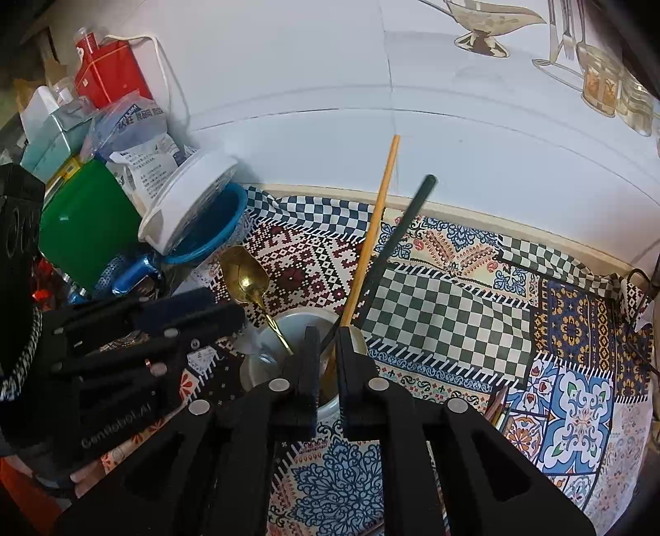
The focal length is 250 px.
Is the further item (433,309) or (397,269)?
(397,269)

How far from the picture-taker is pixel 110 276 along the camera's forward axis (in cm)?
32.5

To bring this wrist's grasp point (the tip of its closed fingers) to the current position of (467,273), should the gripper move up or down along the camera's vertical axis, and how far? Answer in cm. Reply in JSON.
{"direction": "up", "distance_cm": 3.5}

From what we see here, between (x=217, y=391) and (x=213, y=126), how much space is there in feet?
1.310

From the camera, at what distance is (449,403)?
65mm

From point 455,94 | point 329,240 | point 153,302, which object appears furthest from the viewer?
point 329,240

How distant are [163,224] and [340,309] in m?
0.244

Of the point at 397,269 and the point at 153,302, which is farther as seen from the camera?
the point at 397,269

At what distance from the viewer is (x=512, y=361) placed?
210 mm

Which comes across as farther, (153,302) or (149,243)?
(149,243)

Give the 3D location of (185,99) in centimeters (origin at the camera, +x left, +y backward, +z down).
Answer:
(23.1, -30.9, -29.2)

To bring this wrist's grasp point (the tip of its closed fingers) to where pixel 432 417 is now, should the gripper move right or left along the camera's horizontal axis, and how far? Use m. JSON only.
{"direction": "right", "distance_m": 0.032}

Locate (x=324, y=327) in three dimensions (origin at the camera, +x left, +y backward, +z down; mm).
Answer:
(-1, -196, 42)

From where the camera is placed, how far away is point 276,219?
1.358ft

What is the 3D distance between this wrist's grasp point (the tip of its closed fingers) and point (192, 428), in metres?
0.083

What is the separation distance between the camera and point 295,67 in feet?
0.746

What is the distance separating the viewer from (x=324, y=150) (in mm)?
320

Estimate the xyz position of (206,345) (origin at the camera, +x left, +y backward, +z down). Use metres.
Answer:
(0.058, -0.115, 0.036)

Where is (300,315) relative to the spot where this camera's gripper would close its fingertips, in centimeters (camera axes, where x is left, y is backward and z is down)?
(1.8, -7.0, -0.3)

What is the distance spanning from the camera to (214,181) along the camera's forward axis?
0.927 feet

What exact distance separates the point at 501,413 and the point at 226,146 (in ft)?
1.759

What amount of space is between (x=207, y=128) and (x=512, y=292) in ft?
1.720

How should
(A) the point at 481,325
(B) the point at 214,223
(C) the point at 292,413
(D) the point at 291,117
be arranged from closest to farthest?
(C) the point at 292,413 < (A) the point at 481,325 < (D) the point at 291,117 < (B) the point at 214,223

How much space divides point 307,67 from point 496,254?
12.66 inches

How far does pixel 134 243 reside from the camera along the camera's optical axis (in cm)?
34.6

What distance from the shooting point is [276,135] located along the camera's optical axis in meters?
0.326

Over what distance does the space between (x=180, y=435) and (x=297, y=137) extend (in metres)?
0.354
